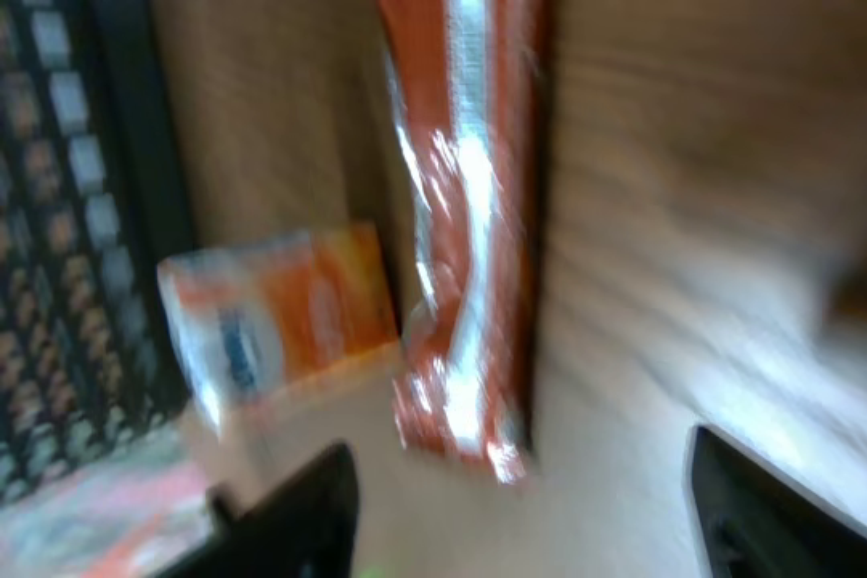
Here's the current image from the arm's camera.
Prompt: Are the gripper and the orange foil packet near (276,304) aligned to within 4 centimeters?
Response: no

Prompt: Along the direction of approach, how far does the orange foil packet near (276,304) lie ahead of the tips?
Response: 8.7 centimeters

